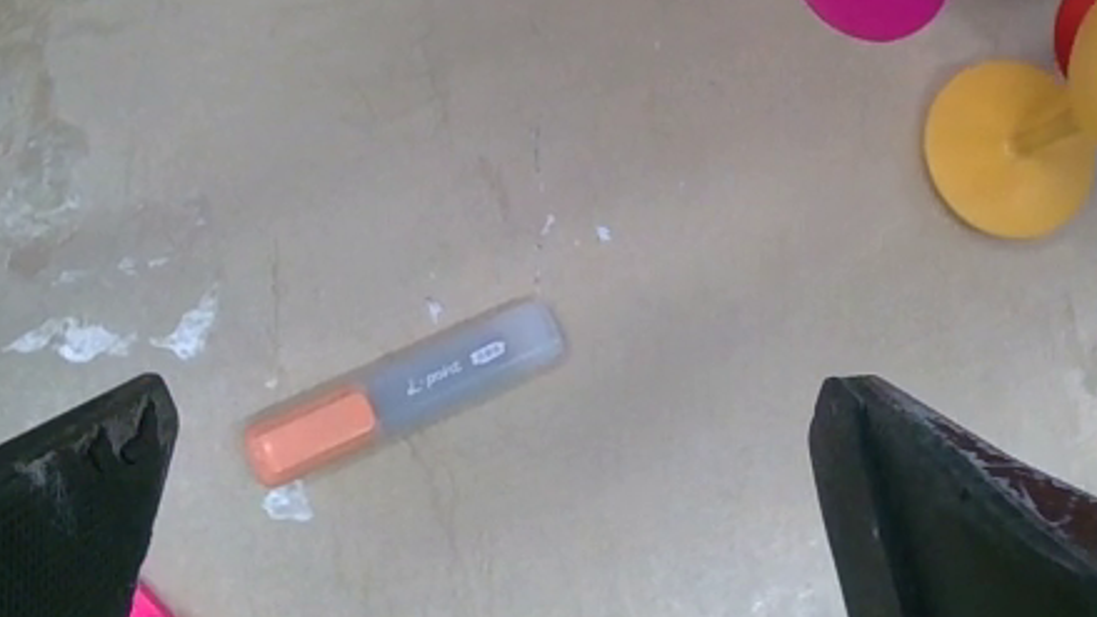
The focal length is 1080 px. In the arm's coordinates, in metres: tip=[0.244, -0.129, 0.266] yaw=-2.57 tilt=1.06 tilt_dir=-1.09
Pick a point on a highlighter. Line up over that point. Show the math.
Highlighter: pixel (406, 390)
Where the gripper would land: (431, 433)
Error right in the image ≈ -0.010 m
Error up in the image ≈ 0.015 m
Image right, in the arm's axes = (cos(yaw), sin(yaw)) = (cos(-2.57), sin(-2.57)) = (-0.841, -0.541)
Image up, in the arm's axes = (-sin(yaw), cos(yaw)) = (0.541, -0.841)
Move = error right * image right + error up * image up = -0.010 * (-0.841, -0.541) + 0.015 * (0.541, -0.841) = (0.017, -0.007) m
Target = tip + move = (0.244, -0.129) + (0.017, -0.007) = (0.261, -0.136) m
Length of the move = sqrt(0.017^2 + (-0.007)^2) = 0.018 m
Lined up before moving (within 0.02 m)? 0.018 < 0.02, so yes
